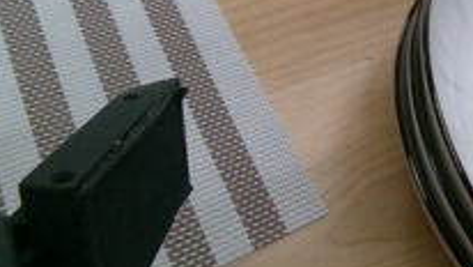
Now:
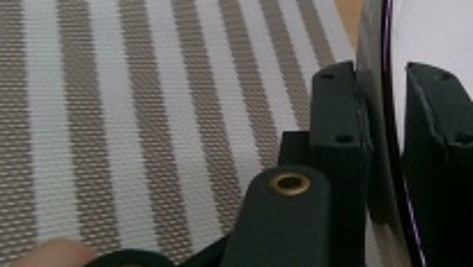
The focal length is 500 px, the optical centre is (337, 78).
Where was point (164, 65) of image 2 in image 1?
out of view
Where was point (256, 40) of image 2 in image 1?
out of view
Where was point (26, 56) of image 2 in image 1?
out of view
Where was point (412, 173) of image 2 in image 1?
on the gripper
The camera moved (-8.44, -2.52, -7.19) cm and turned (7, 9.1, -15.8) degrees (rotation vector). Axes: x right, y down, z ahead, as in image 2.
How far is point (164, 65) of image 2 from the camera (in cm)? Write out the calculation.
In image 1: out of view, so can't triangulate
Estimated depth ≈ 20.1 cm
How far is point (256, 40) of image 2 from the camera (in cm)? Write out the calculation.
In image 1: out of view, so can't triangulate
Estimated depth ≈ 23.4 cm
